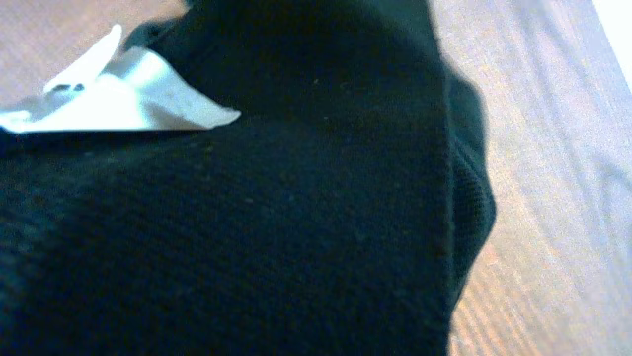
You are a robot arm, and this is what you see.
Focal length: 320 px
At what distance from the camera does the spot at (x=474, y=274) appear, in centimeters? 26.5 cm from the camera.
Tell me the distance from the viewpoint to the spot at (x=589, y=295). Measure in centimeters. It's about 32.3 cm away.
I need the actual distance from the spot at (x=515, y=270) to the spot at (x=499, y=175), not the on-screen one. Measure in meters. Approximately 0.087 m.
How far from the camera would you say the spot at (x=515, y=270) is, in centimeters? Looks like 28.3 cm.
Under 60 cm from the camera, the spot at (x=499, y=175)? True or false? True.
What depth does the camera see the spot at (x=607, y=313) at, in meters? It's 0.334 m away.
